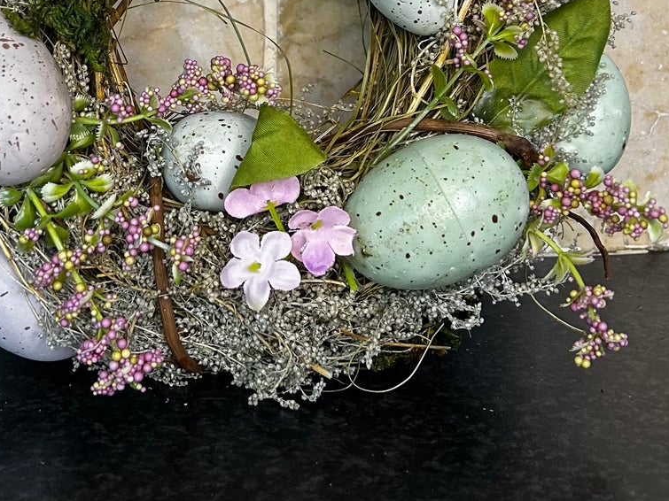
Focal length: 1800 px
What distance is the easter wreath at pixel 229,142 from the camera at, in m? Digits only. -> 0.542
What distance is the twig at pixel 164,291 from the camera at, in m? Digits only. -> 0.541
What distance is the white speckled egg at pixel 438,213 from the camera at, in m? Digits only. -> 0.526
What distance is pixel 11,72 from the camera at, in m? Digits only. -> 0.517
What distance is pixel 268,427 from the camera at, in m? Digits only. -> 0.535
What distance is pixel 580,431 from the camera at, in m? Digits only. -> 0.534
